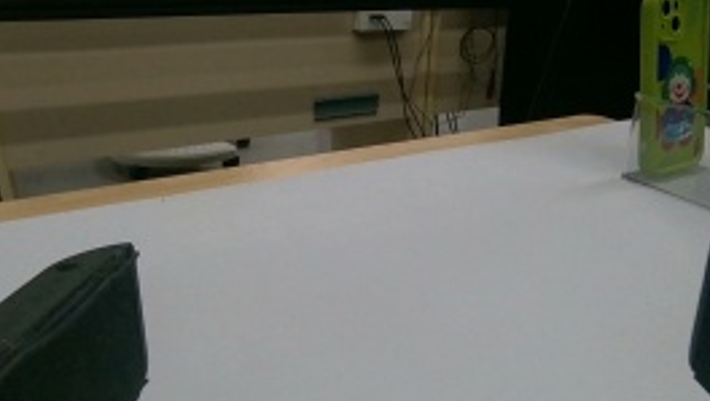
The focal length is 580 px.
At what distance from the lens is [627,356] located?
0.27m

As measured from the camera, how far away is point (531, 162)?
0.54 meters

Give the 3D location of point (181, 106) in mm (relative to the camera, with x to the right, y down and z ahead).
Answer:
(-435, -235, 1470)

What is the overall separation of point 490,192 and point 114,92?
1.16 meters

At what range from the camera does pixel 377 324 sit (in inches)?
11.50

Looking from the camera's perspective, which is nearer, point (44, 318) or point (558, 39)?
point (44, 318)

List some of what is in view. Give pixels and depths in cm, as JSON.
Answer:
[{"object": "case", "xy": [673, 79], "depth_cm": 48.5}]

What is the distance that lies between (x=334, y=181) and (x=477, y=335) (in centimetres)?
22.4

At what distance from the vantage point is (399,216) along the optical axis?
417 millimetres

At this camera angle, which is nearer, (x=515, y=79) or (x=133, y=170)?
(x=515, y=79)

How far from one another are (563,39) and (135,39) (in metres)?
1.05

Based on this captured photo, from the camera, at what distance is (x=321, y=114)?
5.485ft

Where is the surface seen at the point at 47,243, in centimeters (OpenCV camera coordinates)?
(-19.2, 2.7, 36.1)

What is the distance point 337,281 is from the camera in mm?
329

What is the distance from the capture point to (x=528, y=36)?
5.182 feet

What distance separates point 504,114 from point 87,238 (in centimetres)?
148.3

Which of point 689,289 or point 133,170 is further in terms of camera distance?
point 133,170

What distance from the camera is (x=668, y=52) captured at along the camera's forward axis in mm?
477
